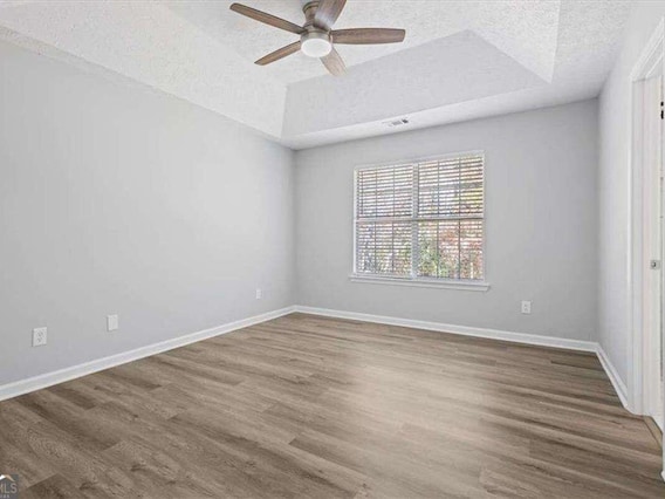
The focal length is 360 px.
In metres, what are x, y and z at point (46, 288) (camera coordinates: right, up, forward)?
(-2.19, -0.30, 2.64)

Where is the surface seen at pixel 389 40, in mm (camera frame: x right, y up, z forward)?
(414, 1541, 2650)

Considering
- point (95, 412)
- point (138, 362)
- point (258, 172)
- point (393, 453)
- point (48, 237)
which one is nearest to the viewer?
point (393, 453)

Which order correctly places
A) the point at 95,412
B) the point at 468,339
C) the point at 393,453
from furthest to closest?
the point at 468,339
the point at 95,412
the point at 393,453

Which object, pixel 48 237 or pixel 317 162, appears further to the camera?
pixel 317 162

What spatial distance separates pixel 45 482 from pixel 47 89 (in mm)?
2670

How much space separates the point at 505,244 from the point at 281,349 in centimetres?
269

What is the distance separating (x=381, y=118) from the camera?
13.2ft

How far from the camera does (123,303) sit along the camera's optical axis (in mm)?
3194

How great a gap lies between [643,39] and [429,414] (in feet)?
8.19

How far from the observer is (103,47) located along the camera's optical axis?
2692 mm

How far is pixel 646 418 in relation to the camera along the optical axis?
2.23 metres

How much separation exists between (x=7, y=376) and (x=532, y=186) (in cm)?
491

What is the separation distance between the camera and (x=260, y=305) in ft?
15.8

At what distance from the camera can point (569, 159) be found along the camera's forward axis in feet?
12.1

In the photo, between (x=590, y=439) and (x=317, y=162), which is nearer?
(x=590, y=439)

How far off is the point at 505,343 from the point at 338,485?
290 cm

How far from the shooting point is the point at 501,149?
13.3 feet

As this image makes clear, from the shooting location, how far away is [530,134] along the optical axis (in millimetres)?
3890

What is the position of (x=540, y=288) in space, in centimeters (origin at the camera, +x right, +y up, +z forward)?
(219, -41, 386)

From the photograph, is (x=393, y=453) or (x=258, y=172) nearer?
(x=393, y=453)

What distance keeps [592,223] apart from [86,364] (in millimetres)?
4824

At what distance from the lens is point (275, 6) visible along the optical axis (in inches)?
108
